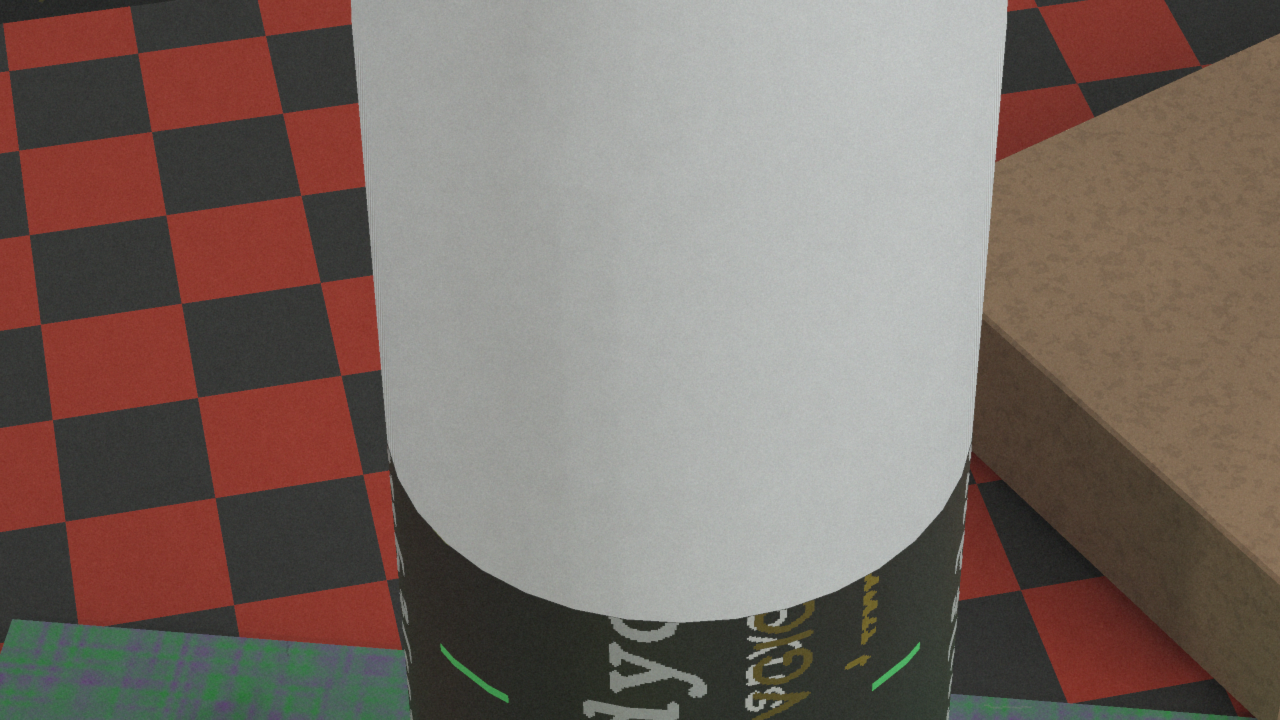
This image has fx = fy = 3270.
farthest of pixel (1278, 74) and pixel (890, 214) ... Pixel (1278, 74)
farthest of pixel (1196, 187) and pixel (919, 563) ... Pixel (1196, 187)
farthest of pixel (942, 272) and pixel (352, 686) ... Pixel (352, 686)
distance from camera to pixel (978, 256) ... 44.9 centimetres
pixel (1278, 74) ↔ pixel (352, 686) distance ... 25.2 centimetres
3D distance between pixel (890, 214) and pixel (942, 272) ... 2.1 centimetres
